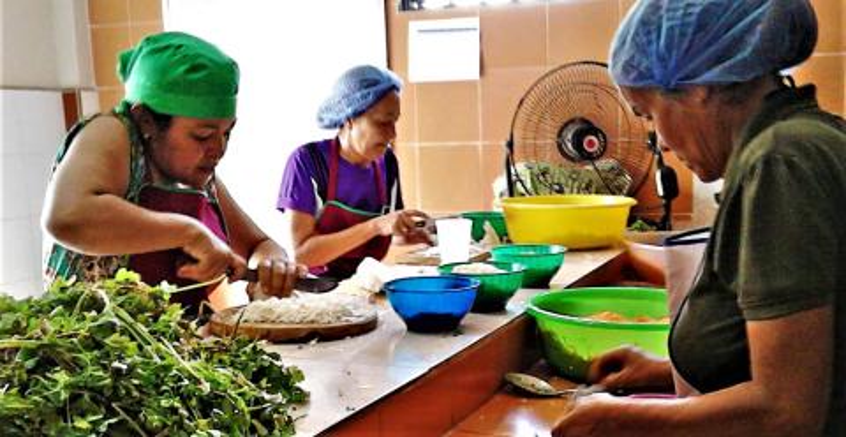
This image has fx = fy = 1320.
Roughly how long would you say the green hair net located at 180,76 is? Answer in feet. Answer: 0.9 feet
Planning a pinch grasp: is the woman wearing blue hair net located at 349,178 narrower than the 0.7 feet finger gap? Reply YES or NO. Answer: NO
camera to the woman wearing blue hair net located at 349,178 distance pls
Answer in feet. Answer: 13.5 feet
Measure the blue plastic bowl located at 432,302 for me, longest side. Answer in feet. Answer: 0.6 feet
Along whichever side is longest, how long is the yellow plastic bowl located at 568,219? Answer in feet. Answer: 1.2 feet
